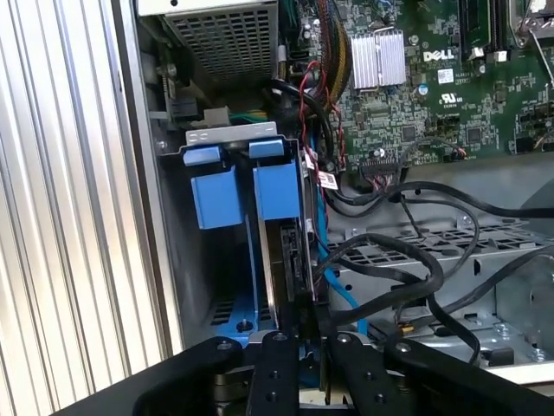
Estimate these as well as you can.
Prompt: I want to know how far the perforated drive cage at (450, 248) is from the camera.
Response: Around 26 centimetres.

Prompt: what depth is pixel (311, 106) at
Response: Around 23 centimetres.

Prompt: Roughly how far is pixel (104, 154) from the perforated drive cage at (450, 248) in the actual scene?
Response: Around 31 centimetres.

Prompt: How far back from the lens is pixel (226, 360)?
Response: Around 9 centimetres.

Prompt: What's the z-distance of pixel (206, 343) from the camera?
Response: Around 10 centimetres.

